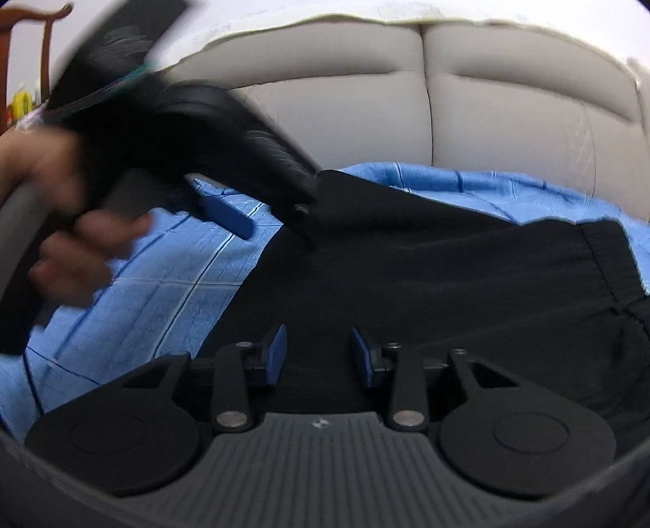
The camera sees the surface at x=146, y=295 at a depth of 9.1 inches.
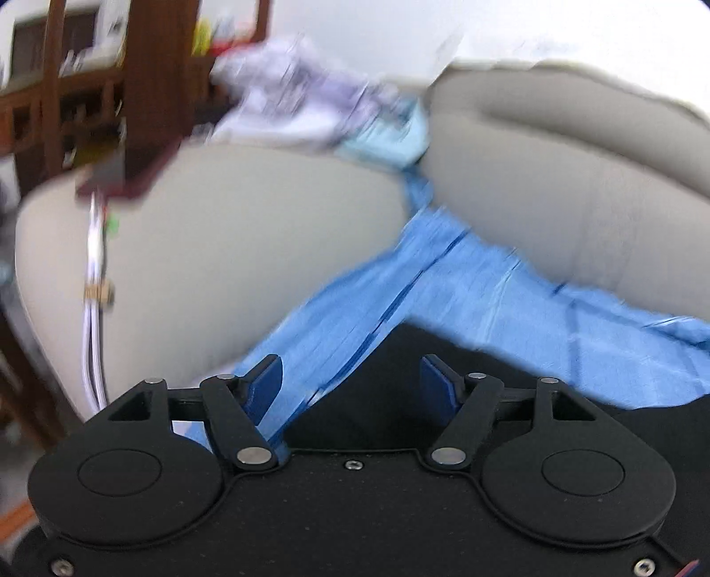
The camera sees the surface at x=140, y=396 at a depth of 3.1 inches.
